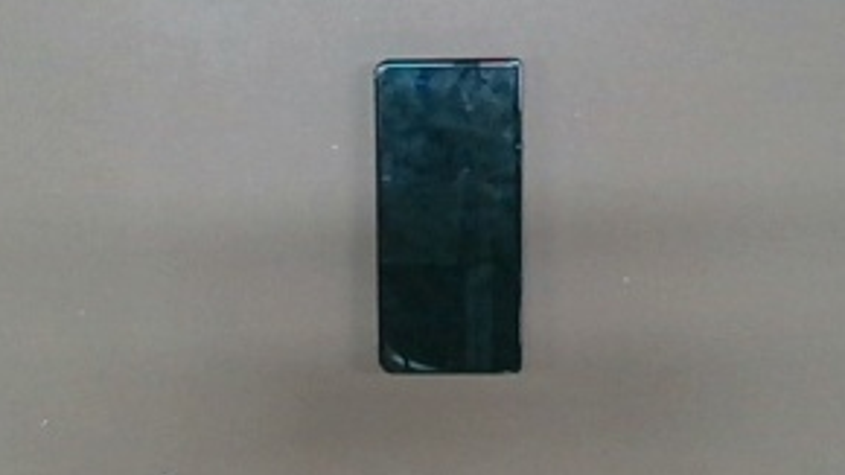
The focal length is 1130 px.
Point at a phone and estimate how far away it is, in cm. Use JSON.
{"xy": [444, 109], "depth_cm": 55.7}
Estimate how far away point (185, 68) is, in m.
0.564
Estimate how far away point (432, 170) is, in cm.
56.0
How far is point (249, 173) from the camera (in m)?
0.569
